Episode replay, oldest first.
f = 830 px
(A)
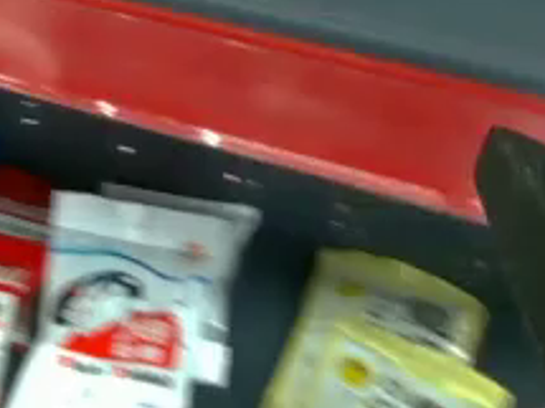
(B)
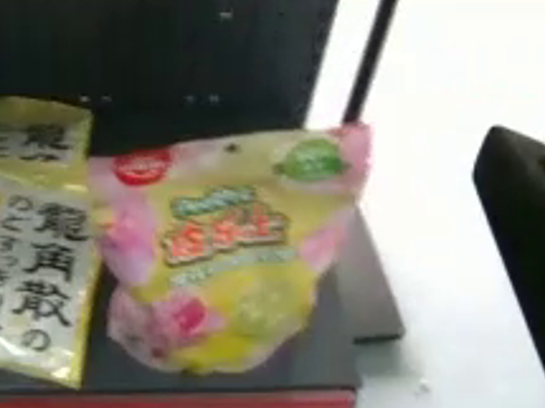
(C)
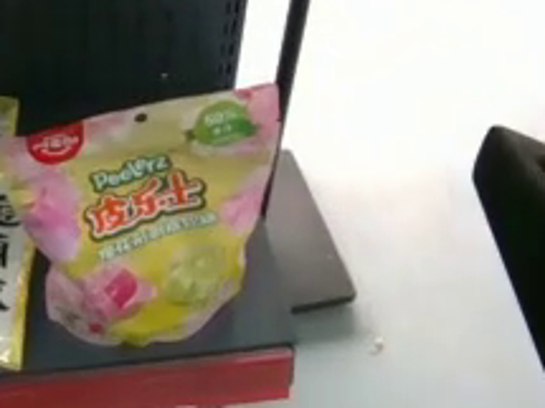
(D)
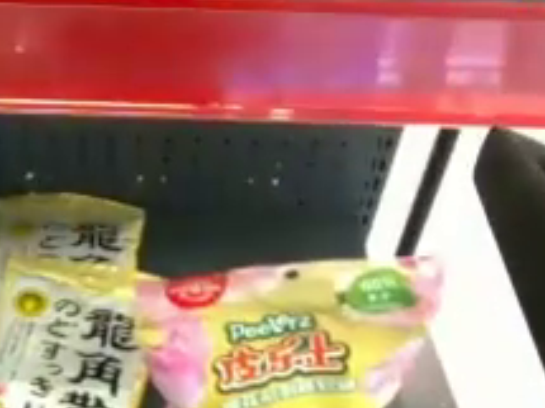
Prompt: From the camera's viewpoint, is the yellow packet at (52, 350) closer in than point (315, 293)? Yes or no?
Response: No

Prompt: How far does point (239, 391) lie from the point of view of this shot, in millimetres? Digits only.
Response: 520

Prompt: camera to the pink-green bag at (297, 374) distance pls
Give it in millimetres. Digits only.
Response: 525

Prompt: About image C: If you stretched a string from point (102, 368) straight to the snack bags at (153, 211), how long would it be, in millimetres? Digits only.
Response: 141

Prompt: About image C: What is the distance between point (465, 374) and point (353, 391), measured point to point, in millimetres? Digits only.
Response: 162

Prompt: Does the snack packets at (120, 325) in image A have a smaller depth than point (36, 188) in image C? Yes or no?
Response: No

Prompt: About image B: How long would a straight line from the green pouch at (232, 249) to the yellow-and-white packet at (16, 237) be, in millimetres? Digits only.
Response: 195

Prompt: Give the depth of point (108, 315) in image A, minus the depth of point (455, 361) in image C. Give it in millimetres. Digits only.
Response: -624

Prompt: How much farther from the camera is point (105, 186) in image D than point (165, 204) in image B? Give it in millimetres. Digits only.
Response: 238

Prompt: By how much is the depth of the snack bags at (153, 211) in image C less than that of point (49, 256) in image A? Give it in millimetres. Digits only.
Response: 121

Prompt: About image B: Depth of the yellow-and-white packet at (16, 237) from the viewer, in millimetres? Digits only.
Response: 638

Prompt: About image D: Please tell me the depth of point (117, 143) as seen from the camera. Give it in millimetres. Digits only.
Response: 721

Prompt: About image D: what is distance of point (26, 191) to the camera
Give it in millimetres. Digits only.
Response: 742

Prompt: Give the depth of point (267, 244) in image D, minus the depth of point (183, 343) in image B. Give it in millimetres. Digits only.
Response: 169

